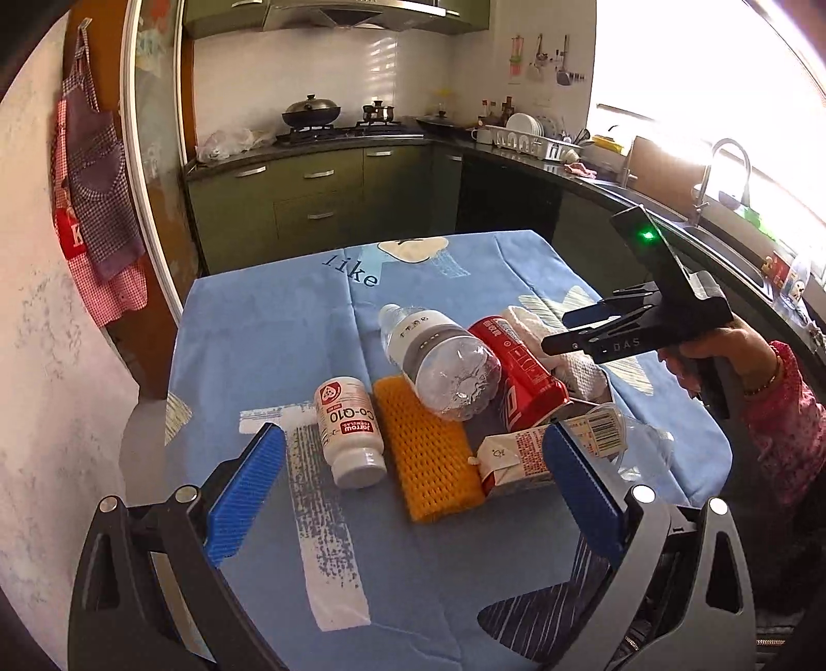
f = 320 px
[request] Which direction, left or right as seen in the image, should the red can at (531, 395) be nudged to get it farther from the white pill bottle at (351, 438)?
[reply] Right.
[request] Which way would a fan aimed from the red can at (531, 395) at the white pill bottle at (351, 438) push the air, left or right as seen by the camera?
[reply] Left.
